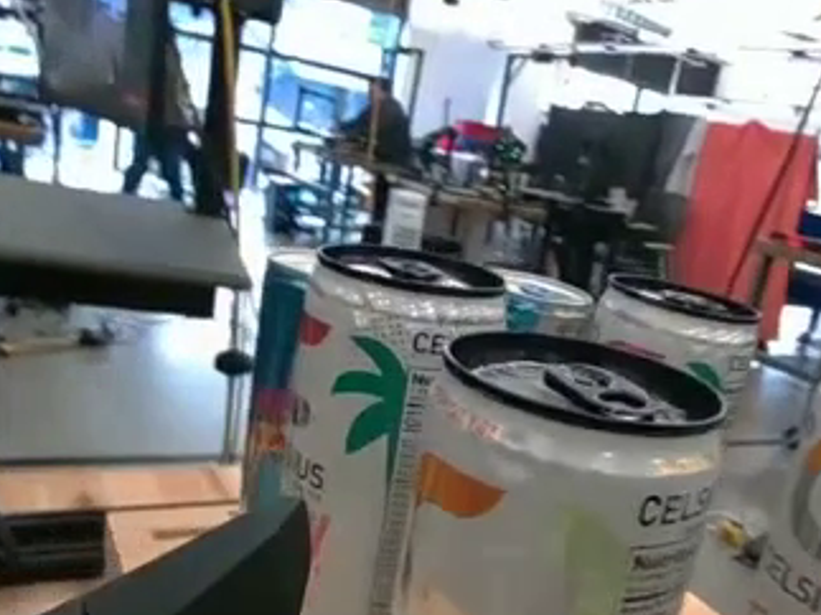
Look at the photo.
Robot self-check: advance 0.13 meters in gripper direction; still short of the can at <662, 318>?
Yes
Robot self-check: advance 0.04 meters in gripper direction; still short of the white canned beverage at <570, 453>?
No
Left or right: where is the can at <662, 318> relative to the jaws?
Right!
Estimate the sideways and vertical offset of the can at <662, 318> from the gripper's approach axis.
Right by 0.038 meters and down by 0.021 meters
